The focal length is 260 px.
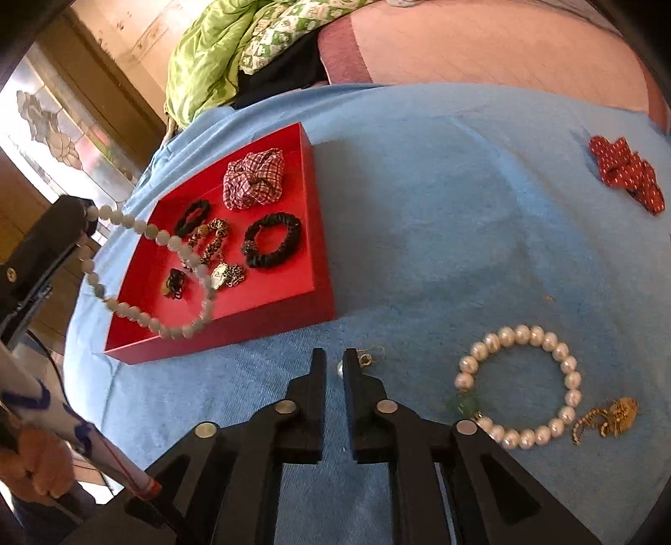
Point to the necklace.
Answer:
(168,252)

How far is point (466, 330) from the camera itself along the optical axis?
12.1 centimetres

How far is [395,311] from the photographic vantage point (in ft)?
0.464

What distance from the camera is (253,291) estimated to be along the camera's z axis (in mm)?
187

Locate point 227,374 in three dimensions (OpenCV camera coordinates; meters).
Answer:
(-0.070, 0.058, 0.159)

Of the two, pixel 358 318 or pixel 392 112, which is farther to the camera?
pixel 392 112

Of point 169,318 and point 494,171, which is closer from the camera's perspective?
point 494,171

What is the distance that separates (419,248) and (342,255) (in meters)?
0.053

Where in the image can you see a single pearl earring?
(341,369)

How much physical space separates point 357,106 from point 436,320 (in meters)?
0.336

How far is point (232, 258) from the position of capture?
0.215 meters

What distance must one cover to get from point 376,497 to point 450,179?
217 millimetres

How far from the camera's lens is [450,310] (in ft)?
0.425

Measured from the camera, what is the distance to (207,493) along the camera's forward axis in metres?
0.046

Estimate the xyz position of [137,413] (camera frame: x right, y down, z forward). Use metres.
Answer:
(-0.179, 0.115, 0.168)

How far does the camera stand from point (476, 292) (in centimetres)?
12.8

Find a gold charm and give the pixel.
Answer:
(608, 419)

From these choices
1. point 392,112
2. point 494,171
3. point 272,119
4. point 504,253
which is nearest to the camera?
point 504,253

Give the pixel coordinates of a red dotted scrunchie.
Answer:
(625, 176)

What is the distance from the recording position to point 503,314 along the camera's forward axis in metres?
0.116

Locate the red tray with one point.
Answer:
[294,289]

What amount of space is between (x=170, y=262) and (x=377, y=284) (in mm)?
240

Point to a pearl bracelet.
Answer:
(520, 386)
